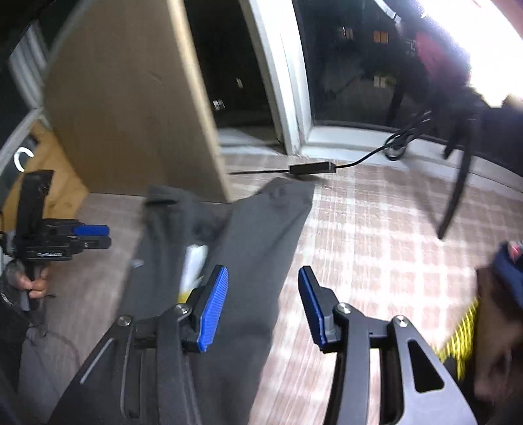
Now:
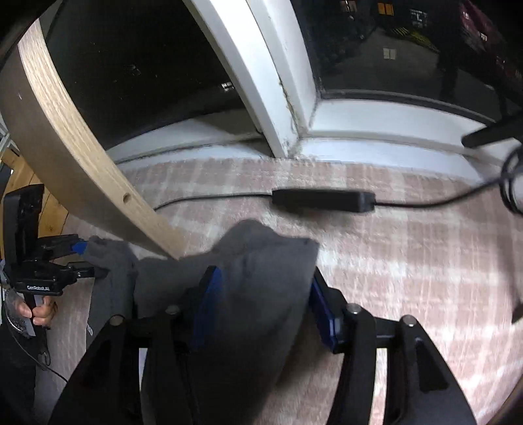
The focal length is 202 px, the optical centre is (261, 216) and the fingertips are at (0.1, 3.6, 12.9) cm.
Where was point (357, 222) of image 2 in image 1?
[329, 182]
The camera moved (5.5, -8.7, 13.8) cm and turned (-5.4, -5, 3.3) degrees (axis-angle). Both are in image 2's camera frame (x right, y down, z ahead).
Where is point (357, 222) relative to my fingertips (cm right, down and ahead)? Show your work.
In image 1: (329, 182)
Lens distortion: small
Without the rotation = (329, 182) rotated by (5.4, 5, -3.3) degrees = (348, 156)
Disparity in y = 156 − 222 = -66 px
Pixels from centre = 156 − 216 = -60 px
Depth = (focal length × move down − pixels from centre × move ahead) / disparity = (202 × (-8.7) − (-60) × 13.8) / (-66) = (-1757.4 − (-828)) / (-66) = -929.4 / (-66) = 14.1 cm
Right of the camera ≈ 7.3 cm
Down from the camera ≈ 0.5 cm
Offset = (right, down, depth) − fingertips = (7.3, 0.5, 14.1) − (0.1, 3.6, 12.9) = (7.2, -3.1, 1.2) cm
Between the fingers? no
